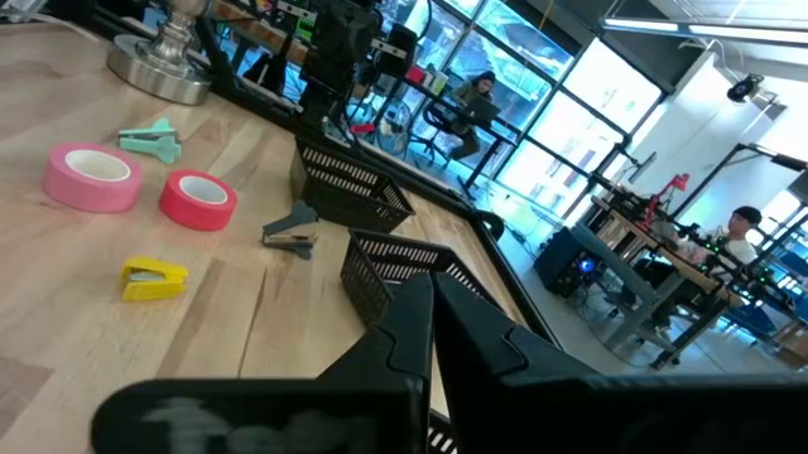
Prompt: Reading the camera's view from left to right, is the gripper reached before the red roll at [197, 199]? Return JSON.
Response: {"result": "no"}

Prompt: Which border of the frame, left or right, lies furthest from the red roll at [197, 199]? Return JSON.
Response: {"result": "right"}

